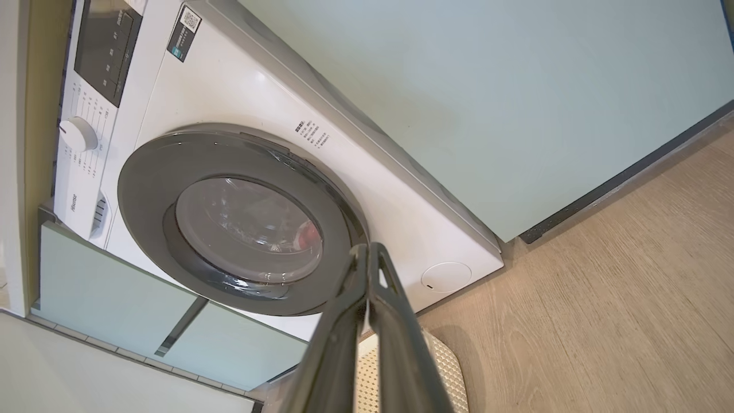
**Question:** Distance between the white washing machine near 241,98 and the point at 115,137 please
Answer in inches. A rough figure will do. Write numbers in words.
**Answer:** Ten inches

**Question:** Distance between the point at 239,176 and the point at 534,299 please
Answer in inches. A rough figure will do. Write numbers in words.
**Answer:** Twenty-three inches

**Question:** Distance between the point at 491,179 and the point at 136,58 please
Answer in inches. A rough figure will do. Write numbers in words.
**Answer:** Twenty-two inches

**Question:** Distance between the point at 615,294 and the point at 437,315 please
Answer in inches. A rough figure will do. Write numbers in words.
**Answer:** Fourteen inches

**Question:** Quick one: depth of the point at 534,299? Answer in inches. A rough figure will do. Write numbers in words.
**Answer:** Twenty-one inches

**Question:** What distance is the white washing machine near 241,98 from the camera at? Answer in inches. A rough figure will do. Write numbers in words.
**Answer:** Fifteen inches

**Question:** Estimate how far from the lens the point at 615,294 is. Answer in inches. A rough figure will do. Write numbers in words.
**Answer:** Seventeen inches

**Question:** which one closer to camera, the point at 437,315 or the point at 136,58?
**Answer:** The point at 136,58

